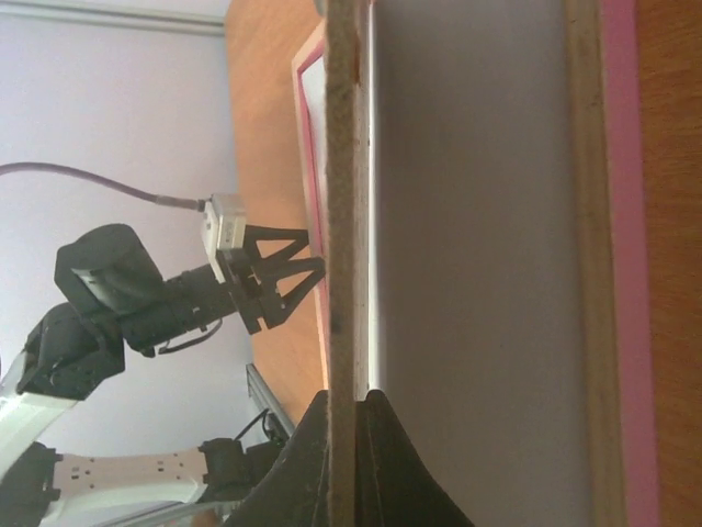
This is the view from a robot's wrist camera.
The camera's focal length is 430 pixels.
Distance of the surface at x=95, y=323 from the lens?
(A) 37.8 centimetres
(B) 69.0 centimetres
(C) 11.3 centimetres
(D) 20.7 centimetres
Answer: A
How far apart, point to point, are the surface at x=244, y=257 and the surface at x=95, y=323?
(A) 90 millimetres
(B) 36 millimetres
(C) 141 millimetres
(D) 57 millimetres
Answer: C
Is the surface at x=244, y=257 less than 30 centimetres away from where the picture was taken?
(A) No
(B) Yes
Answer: A
